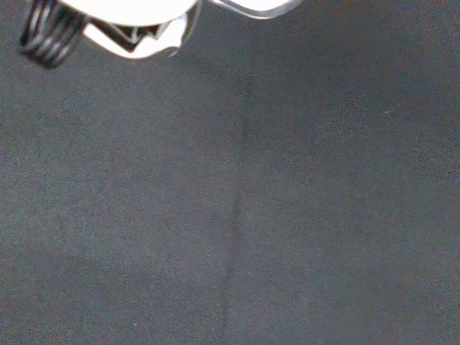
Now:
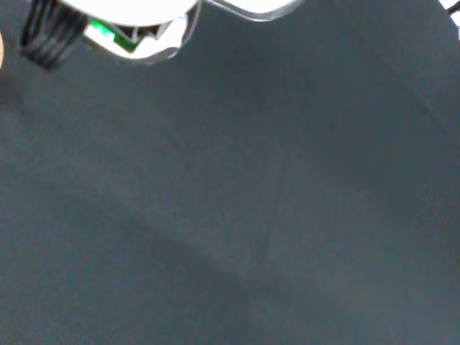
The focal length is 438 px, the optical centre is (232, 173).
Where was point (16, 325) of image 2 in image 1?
out of view
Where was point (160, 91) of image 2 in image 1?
[5, 50]
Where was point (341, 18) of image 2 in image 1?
out of view
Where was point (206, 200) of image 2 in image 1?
[115, 183]
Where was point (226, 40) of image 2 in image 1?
out of view
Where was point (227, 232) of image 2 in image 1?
[162, 220]
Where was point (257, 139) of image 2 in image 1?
[191, 79]
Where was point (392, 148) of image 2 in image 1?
[417, 43]
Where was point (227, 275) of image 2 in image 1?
[174, 285]
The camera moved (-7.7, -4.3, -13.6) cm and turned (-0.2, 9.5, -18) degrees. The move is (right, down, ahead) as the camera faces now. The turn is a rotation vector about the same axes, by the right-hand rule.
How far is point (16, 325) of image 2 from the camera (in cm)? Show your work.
In image 1: out of view, so can't triangulate
Depth by eye ≈ 24.5 cm
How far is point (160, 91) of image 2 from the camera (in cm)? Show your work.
In image 1: (5, 50)
Lens distortion: small
With the camera's turn undone = (5, 50) rotated by (0.2, -9.5, 18) degrees = (-39, -47)
Parallax in x = -39 - 160 = -199 px
Pixels from centre = -39 - 232 = -271 px
Depth = (focal length · move right - pixels from centre · move ahead) / parallax = (438 · (-7.7) - (-271) · (-13.6)) / (-199) = (-3372.6 - 3685.6) / (-199) = -7058.2 / (-199) = 35.5 cm
